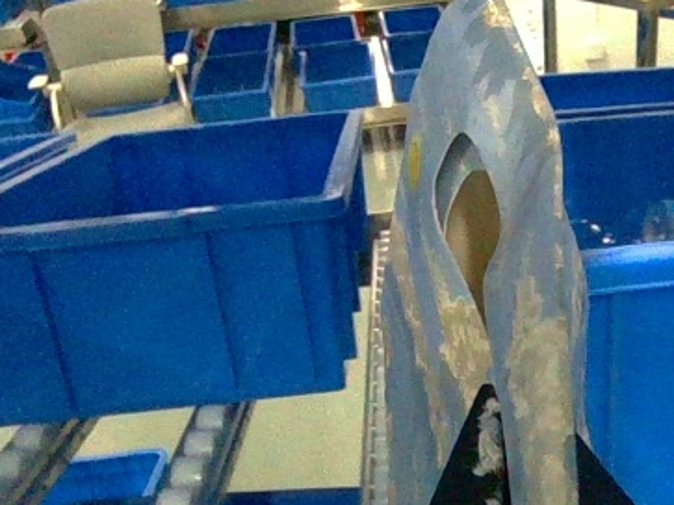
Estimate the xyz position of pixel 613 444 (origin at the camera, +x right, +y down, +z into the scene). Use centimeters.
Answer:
(13.3, 9.3, 34.5)

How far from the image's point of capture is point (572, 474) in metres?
0.071

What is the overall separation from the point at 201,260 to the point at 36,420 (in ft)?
0.673

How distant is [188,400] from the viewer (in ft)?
2.106

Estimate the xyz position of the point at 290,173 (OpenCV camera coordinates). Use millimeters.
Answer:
(-58, -105, 993)

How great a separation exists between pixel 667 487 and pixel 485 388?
0.328 metres

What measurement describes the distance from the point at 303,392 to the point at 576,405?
57.2cm

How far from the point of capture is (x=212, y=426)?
0.623 meters

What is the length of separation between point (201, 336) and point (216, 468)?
104mm

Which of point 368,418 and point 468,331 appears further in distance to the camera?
point 368,418

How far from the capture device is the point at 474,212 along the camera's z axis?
121 millimetres

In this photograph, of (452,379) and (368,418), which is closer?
(452,379)

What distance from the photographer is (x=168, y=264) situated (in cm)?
59.2

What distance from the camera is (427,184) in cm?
13.9

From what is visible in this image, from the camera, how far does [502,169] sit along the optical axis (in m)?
0.102

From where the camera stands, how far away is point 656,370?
330 mm

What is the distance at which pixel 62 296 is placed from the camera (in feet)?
1.990

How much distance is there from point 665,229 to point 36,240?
1.648 feet

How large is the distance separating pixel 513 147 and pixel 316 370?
54.2cm

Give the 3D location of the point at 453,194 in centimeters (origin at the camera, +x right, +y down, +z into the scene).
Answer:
(2.0, -1.0, 12.8)

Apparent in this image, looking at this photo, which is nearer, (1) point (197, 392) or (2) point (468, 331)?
(2) point (468, 331)
